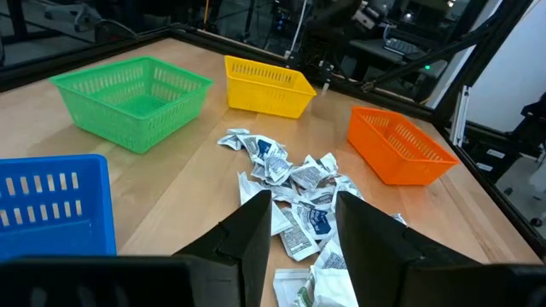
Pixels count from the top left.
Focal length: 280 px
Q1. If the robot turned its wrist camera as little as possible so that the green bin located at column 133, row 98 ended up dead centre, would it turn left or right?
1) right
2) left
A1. 2

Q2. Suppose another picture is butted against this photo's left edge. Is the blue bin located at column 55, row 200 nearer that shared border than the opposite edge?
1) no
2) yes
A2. 2

